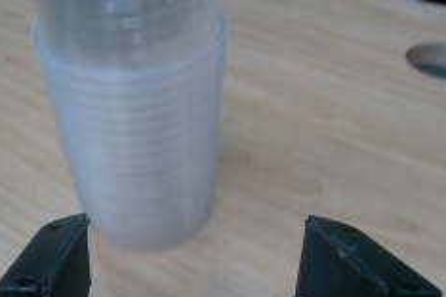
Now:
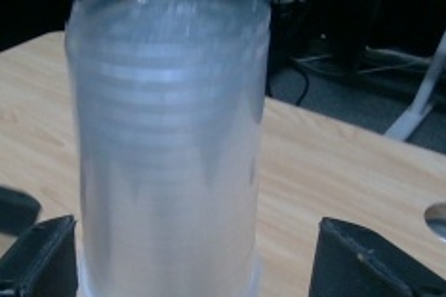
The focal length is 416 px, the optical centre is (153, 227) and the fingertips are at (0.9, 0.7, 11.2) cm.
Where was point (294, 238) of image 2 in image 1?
[271, 82]
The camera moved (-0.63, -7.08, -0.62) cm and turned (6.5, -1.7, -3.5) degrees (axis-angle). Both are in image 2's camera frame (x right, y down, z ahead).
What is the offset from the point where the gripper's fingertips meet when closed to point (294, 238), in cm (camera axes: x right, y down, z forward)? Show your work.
In image 1: (271, 82)
Lens distortion: small
Corrected for the turn = (271, 82) rotated by (-6.5, 1.7, 3.5) degrees = (288, 140)
Disparity in y = 140 - 238 = -98 px
Pixels from centre = 140 - 227 = -87 px
Depth = (focal length * move down - pixels from centre * move ahead) / disparity = (416 * (-7.08) - (-87) * (-0.62)) / (-98) = (-2945.28 - 53.94) / (-98) = -2999.22 / (-98) = 30.6 cm
Right of the camera = (x - centre x) * depth / focal length = (294 - 153) * 30.6 / 416 = 10.4 cm
Down from the camera = (y - centre y) * depth / focal length = (238 - 227) * 30.6 / 416 = 0.8 cm
Offset = (right, down, depth) - fingertips = (10.4, 0.8, 30.6) - (0.9, 0.7, 11.2) = (9.5, 0.1, 19.4) cm
Would closing now pinch that exact spot? no
